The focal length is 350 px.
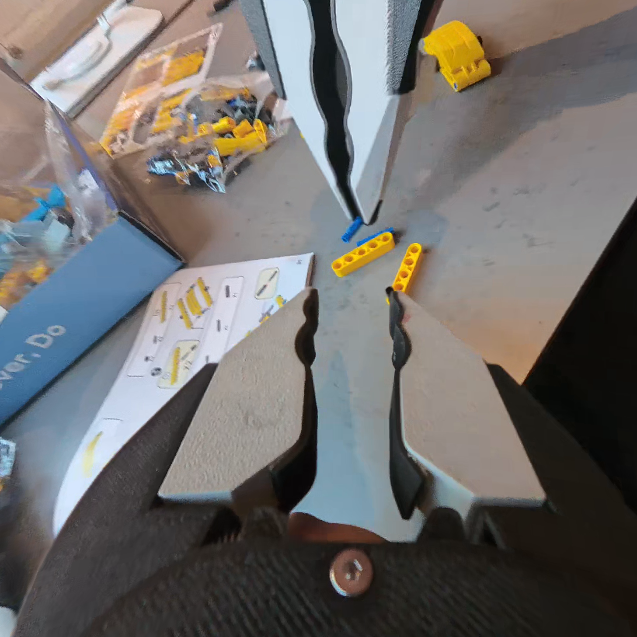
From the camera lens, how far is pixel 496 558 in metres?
0.048

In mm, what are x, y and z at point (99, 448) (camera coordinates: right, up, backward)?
(-123, -75, -215)

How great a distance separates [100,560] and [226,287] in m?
0.200

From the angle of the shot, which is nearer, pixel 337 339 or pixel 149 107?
pixel 337 339

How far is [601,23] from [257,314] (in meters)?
0.289

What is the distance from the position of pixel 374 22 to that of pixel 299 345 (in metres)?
0.120

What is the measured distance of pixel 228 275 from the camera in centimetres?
25.1

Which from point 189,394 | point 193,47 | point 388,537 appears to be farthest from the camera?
point 193,47

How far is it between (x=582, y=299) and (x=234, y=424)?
0.276 m

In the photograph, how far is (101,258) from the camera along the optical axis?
239 millimetres

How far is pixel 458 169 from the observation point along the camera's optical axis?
211 mm

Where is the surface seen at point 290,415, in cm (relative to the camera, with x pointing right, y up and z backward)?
(-0.6, -2.2, -7.9)

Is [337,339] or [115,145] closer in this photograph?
[337,339]

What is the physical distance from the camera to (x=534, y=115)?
0.205m

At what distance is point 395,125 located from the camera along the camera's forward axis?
147 millimetres

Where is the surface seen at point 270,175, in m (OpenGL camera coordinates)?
(-0.035, 0.110, -0.282)

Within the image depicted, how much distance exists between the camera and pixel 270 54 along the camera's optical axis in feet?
0.546

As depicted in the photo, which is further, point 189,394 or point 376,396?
point 376,396

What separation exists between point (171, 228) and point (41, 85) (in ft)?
1.492

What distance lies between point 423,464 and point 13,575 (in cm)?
27.0

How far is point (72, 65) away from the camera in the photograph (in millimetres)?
543

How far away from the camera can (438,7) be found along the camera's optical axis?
0.457ft

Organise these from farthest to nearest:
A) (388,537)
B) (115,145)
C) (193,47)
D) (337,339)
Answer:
(193,47) > (115,145) > (337,339) > (388,537)
